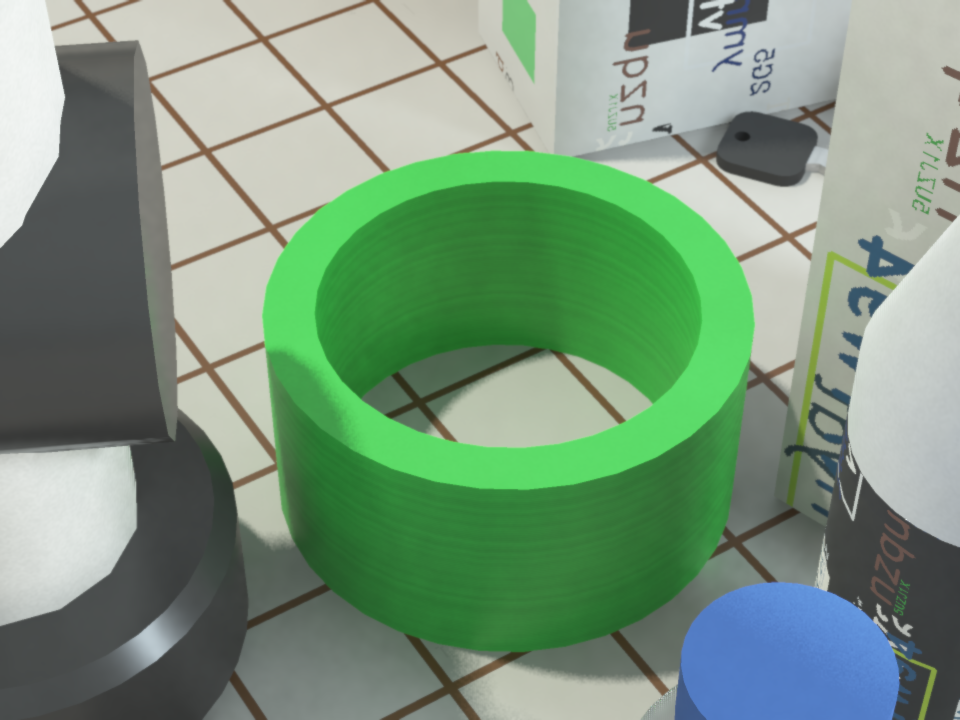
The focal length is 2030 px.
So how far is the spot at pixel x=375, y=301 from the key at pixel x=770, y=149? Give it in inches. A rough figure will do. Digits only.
5

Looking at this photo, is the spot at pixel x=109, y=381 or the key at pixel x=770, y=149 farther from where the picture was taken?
key at pixel x=770, y=149

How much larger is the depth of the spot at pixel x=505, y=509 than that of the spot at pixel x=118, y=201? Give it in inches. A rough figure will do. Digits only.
3

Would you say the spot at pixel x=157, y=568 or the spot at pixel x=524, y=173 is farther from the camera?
spot at pixel x=524, y=173

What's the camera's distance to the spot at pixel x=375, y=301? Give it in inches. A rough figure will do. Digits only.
17

